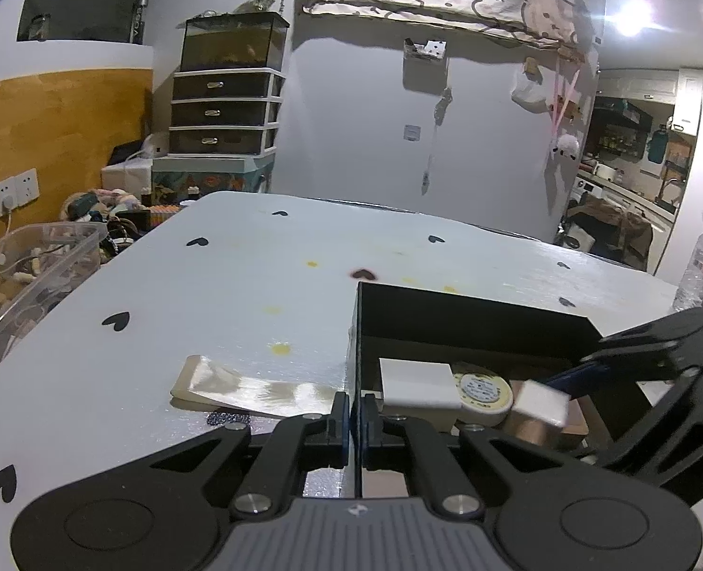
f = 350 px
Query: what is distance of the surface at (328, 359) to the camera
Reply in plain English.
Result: The depth of the surface at (328, 359) is 10.8 inches.
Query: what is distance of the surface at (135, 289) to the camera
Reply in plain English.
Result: The depth of the surface at (135, 289) is 12.6 inches.
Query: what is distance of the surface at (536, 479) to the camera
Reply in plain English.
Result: The depth of the surface at (536, 479) is 2.3 inches.
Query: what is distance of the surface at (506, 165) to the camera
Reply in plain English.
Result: The depth of the surface at (506, 165) is 46.4 inches.
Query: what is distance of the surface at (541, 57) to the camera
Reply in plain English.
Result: The depth of the surface at (541, 57) is 37.1 inches.
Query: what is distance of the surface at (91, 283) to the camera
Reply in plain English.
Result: The depth of the surface at (91, 283) is 12.5 inches.
